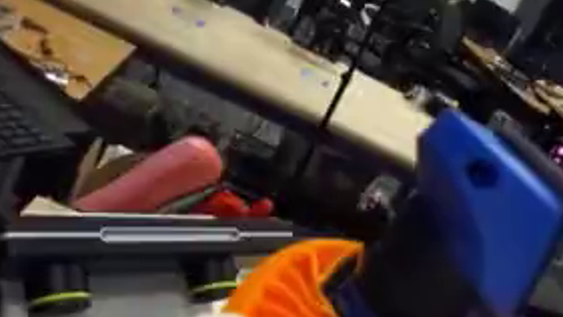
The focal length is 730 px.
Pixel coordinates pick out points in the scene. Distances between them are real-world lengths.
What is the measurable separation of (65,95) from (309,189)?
5.312 feet

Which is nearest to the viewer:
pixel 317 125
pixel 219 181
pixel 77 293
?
pixel 77 293

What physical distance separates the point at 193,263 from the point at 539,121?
4643mm

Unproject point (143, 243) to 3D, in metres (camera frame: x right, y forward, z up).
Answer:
(-0.048, 0.263, -0.030)

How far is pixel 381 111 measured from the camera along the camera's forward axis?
2.735 m

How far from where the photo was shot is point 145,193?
3.702ft

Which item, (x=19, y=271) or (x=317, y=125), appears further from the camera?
(x=317, y=125)

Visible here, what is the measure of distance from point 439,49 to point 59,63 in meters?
4.662

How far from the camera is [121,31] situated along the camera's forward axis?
2.241 m

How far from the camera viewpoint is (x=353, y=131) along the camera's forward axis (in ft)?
7.762

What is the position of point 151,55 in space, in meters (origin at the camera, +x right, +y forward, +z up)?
(-0.378, 2.259, 0.302)

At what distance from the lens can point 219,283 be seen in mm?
279

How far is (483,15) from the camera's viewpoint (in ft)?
22.101

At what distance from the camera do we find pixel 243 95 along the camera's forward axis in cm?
231.2

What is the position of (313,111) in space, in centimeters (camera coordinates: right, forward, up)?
(10.5, 234.5, 14.8)

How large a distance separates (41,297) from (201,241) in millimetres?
62

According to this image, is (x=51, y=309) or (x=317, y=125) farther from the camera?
(x=317, y=125)

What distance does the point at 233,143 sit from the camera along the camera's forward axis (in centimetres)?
308.2

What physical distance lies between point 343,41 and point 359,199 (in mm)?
838

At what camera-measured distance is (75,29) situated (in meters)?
1.954

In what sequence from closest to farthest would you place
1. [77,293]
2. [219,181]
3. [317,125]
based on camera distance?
[77,293], [219,181], [317,125]

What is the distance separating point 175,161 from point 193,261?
874mm
